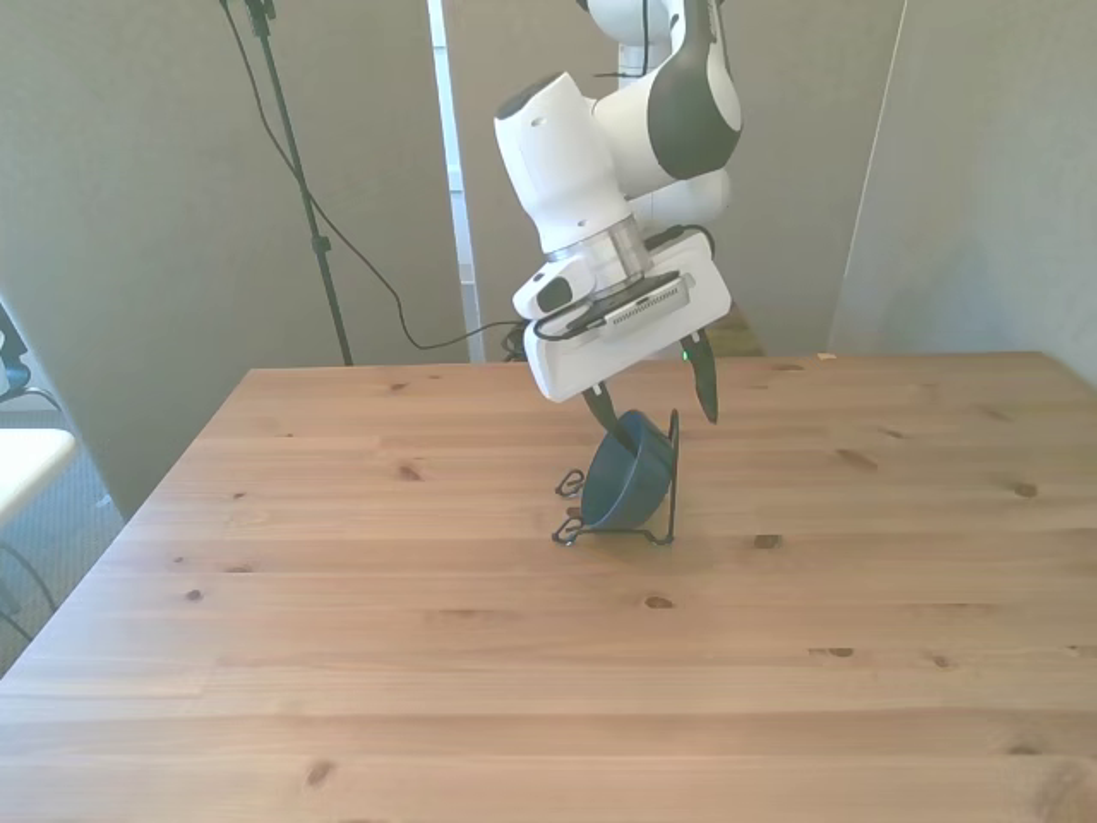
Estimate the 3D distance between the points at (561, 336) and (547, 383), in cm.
4.4
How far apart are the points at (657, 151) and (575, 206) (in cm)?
8.9
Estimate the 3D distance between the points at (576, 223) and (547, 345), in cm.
10.8
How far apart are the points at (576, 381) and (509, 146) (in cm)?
20.9
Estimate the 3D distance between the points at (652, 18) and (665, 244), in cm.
25.1
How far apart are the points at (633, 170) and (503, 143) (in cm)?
12.0
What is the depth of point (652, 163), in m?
0.587
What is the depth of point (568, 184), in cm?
55.1
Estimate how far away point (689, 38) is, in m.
0.581
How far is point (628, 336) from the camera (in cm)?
61.8
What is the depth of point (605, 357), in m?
0.618
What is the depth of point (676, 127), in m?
0.552
